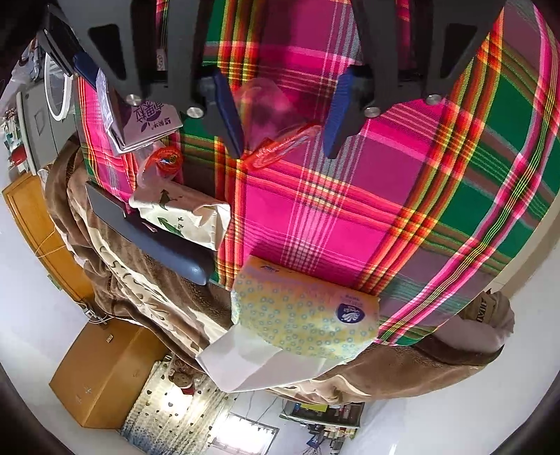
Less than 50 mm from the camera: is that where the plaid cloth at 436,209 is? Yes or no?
no
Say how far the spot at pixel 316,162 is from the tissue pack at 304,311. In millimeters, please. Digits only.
117
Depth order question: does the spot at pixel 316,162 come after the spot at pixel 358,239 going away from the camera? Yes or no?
no
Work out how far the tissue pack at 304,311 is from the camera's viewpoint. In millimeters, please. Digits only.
161
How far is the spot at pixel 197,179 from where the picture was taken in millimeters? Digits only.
175
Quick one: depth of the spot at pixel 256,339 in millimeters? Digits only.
172
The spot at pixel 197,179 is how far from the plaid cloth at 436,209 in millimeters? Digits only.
188
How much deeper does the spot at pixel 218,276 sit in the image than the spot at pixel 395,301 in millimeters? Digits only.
71
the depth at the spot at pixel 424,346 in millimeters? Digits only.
262
